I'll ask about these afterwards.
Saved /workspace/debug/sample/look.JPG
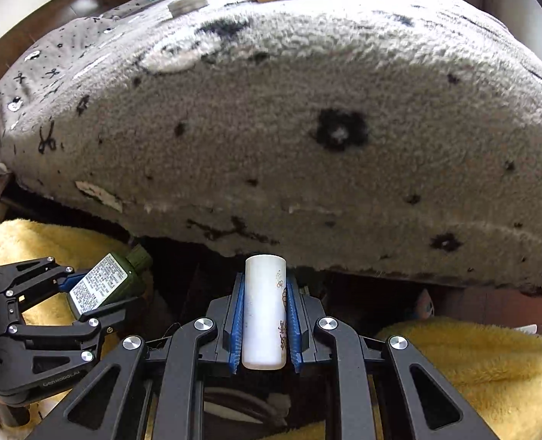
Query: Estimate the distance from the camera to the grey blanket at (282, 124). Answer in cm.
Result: 11.9 cm
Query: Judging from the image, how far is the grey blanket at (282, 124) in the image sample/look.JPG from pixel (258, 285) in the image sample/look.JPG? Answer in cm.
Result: 8.3 cm
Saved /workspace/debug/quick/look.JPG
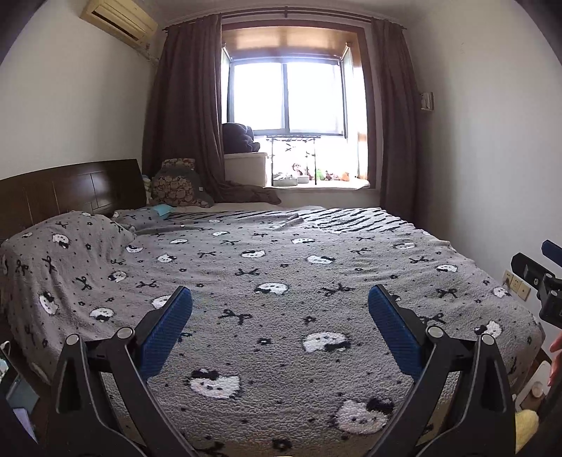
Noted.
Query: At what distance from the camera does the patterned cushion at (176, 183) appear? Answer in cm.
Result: 161.3 cm
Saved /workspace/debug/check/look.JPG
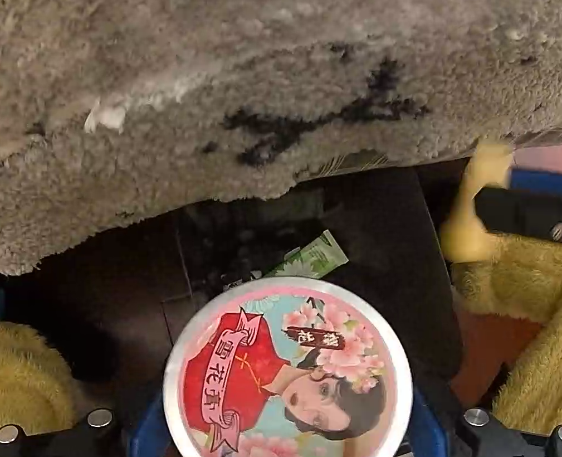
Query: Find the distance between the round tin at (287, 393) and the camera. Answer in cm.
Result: 7.8 cm
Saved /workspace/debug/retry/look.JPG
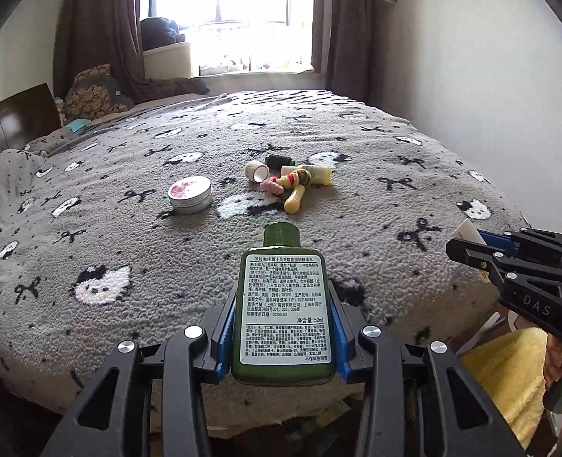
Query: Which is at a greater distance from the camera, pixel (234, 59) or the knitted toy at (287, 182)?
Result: Pixel (234, 59)
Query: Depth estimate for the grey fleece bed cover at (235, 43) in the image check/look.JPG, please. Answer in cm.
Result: 8.9 cm
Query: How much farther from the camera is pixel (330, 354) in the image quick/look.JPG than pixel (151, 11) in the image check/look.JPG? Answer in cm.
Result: 29.0 cm
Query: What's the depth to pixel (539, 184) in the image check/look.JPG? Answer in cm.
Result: 11.0 cm
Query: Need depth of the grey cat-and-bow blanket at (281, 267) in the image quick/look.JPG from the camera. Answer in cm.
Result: 71.9 cm
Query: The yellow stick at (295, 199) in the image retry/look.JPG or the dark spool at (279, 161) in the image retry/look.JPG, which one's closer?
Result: The yellow stick
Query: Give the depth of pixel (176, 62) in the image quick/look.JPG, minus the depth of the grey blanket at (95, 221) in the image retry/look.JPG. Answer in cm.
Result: 108.4 cm
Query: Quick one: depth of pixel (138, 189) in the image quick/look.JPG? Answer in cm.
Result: 147.1 cm
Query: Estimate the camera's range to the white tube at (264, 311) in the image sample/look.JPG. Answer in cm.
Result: 9.5 cm
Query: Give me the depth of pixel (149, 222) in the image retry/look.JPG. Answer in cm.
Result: 30.2 cm
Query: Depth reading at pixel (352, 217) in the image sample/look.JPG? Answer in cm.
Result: 15.5 cm
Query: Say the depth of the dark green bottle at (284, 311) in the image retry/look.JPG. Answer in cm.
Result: 8.8 cm
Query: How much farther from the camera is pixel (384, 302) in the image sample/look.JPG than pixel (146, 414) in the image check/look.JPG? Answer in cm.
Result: 33.3 cm
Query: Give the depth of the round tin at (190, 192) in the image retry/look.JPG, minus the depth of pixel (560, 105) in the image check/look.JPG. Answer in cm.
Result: 14.1 cm
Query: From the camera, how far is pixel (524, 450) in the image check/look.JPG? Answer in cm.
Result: 5.5 cm
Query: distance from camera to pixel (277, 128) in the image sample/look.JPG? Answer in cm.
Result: 12.1 cm
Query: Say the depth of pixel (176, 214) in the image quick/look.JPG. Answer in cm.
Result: 146.0 cm
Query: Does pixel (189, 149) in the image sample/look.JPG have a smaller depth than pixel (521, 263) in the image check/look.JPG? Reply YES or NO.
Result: YES
